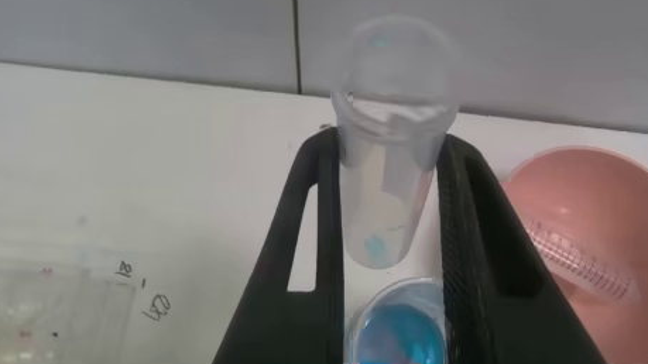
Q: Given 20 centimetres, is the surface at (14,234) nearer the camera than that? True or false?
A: false
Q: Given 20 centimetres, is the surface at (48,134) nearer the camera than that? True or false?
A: false
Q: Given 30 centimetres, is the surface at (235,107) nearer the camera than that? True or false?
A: false
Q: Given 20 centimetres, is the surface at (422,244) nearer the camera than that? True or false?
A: false
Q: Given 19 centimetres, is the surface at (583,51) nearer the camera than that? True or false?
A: false
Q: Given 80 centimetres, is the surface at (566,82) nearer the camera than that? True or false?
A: true
